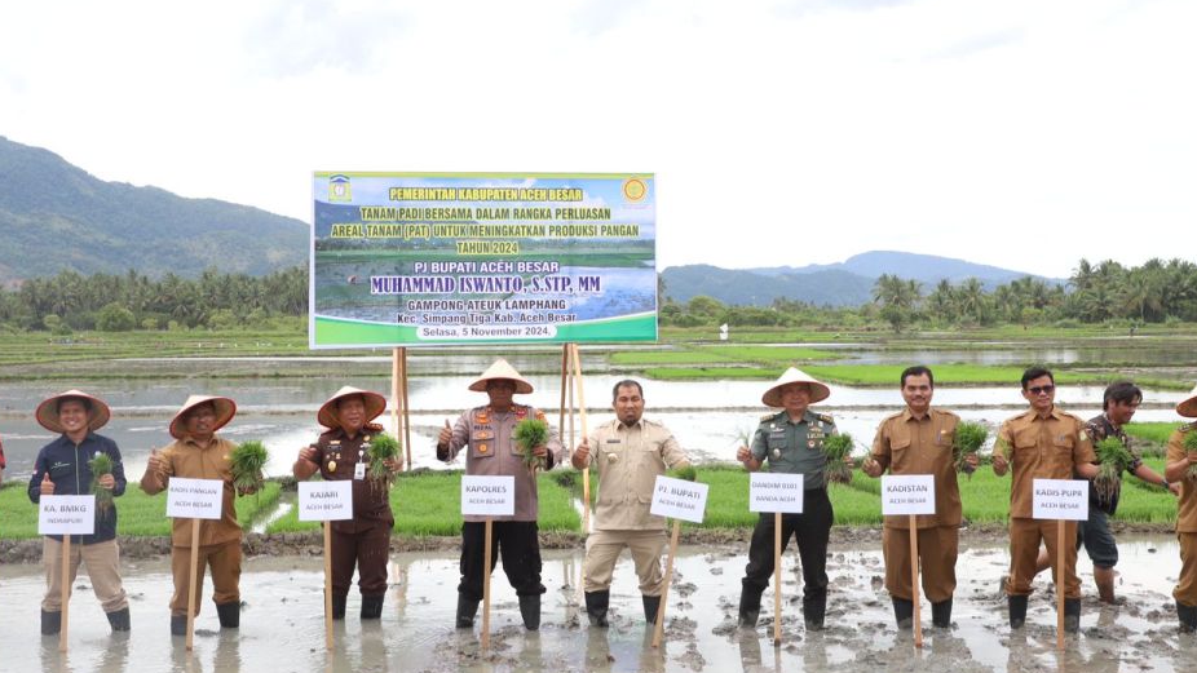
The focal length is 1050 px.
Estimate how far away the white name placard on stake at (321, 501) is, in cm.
695.3
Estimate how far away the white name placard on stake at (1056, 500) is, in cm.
689.8
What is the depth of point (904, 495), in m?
6.973
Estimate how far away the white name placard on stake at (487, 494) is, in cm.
702.3
